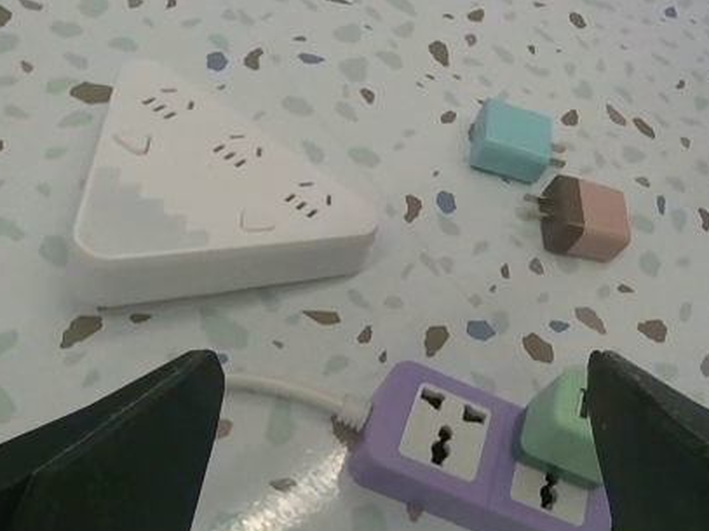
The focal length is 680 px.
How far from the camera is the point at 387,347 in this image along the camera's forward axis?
0.330 m

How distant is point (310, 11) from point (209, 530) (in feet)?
1.057

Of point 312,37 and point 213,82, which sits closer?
point 213,82

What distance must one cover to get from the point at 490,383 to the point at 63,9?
314 millimetres

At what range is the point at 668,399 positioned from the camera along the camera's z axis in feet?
0.344

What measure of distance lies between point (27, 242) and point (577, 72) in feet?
1.216

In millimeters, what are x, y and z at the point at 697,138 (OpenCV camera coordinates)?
(253, -94, 472)

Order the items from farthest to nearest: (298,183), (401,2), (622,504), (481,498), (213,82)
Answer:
(401,2) → (213,82) → (298,183) → (481,498) → (622,504)

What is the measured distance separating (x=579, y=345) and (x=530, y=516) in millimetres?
114

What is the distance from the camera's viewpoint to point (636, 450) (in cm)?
10.8

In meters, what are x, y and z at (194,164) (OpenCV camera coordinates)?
(-0.071, -0.046, 0.315)

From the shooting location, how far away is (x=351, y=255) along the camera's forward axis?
1.082 feet

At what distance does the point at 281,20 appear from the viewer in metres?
0.436

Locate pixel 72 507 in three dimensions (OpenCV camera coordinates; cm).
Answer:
(-3.6, 3.1, 9.2)

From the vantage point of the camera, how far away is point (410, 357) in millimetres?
329

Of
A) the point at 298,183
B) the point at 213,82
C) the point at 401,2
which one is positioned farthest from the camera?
the point at 401,2

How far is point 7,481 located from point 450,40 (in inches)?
17.12

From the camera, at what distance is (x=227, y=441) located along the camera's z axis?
0.292 m

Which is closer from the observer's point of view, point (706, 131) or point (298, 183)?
point (298, 183)

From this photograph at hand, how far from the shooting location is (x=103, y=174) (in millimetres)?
295

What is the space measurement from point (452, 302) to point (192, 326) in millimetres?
128

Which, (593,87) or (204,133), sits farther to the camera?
(593,87)

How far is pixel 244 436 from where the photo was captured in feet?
0.967
